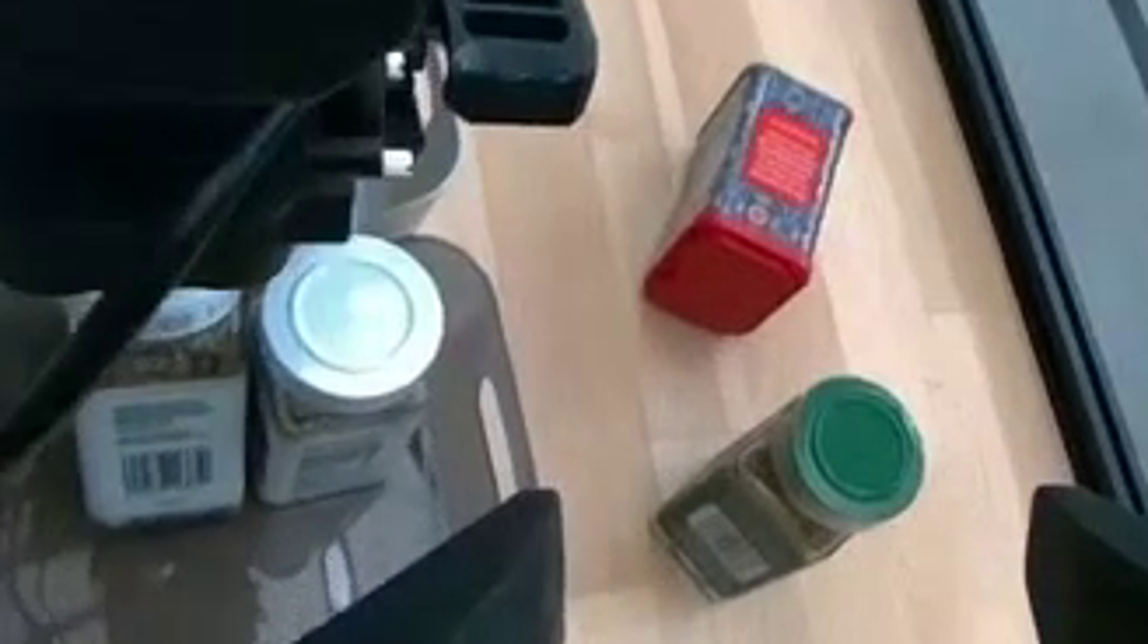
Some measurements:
If someone blew on the green-capped jar seen at (778, 495) from the side facing away from the middle of the photo, which way would it drift in the image, right or left?
Answer: left
Want the green-capped jar seen at (778, 495) farther from the image centre? Push it from which side, right or left?
Answer: left
